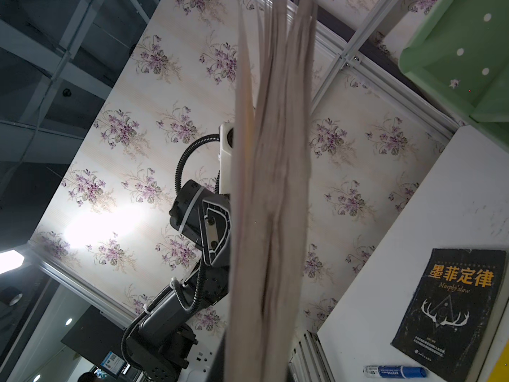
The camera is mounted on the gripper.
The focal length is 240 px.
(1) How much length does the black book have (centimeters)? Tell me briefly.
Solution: Around 20.9 centimeters long.
